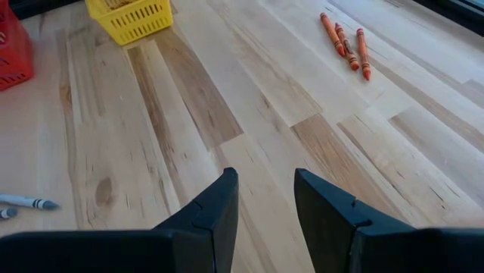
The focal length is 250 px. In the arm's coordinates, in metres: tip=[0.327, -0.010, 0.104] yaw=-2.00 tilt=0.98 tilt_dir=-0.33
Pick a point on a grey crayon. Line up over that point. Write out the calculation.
Grey crayon: pixel (17, 200)
Where the gripper would land: (280, 239)
Error right in the picture ≈ -0.256 m
Error up in the picture ≈ 0.039 m
Picture right, in the arm's axes = (cos(yaw), sin(yaw)) = (cos(-2.00), sin(-2.00)) = (-0.416, -0.909)
Picture up, in the arm's axes = (-sin(yaw), cos(yaw)) = (0.909, -0.416)
Move = error right × picture right + error up × picture up = -0.256 × (-0.416, -0.909) + 0.039 × (0.909, -0.416) = (0.142, 0.216) m
New position = tip + move = (0.327, -0.010) + (0.142, 0.216) = (0.469, 0.206) m
Distance to move = √(0.142² + 0.216²) = 0.258 m
Lined up to begin with (within 0.02 m)? 0.258 ≥ 0.02, so no
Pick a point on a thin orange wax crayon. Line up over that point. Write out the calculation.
Thin orange wax crayon: pixel (360, 34)
Where the gripper would land: (280, 239)
Error right in the picture ≈ 0.123 m
Error up in the picture ≈ 0.245 m
Picture right, in the arm's axes = (cos(yaw), sin(yaw)) = (cos(-2.00), sin(-2.00)) = (-0.416, -0.909)
Picture up, in the arm's axes = (-sin(yaw), cos(yaw)) = (0.909, -0.416)
Move = error right × picture right + error up × picture up = 0.123 × (-0.416, -0.909) + 0.245 × (0.909, -0.416) = (0.172, -0.214) m
New position = tip + move = (0.327, -0.010) + (0.172, -0.214) = (0.499, -0.224) m
Distance to move = √(0.172² + (-0.214)²) = 0.275 m
Lined up to begin with (within 0.02 m)? 0.275 ≥ 0.02, so no
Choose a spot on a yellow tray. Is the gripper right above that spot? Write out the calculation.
Yellow tray: pixel (130, 18)
Where the gripper would land: (280, 239)
Error right in the picture ≈ -0.187 m
Error up in the picture ≈ 0.289 m
Picture right, in the arm's axes = (cos(yaw), sin(yaw)) = (cos(-2.00), sin(-2.00)) = (-0.416, -0.909)
Picture up, in the arm's axes = (-sin(yaw), cos(yaw)) = (0.909, -0.416)
Move = error right × picture right + error up × picture up = -0.187 × (-0.416, -0.909) + 0.289 × (0.909, -0.416) = (0.340, 0.050) m
New position = tip + move = (0.327, -0.010) + (0.340, 0.050) = (0.667, 0.040) m
Distance to move = √(0.340² + 0.050²) = 0.344 m
Lined up (within 0.02 m)? 0.344 ≥ 0.02, so no
